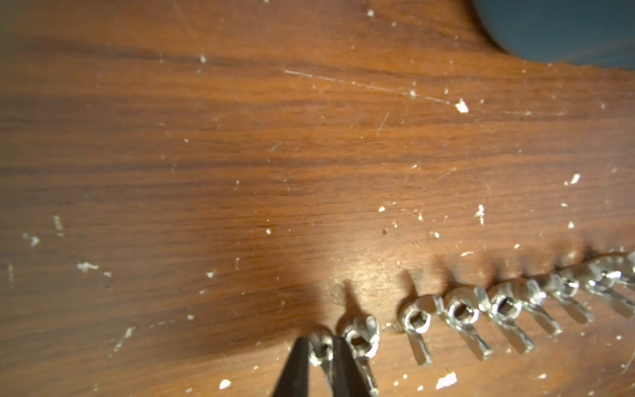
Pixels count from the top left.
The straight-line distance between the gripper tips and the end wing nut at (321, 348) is 1.5 cm.
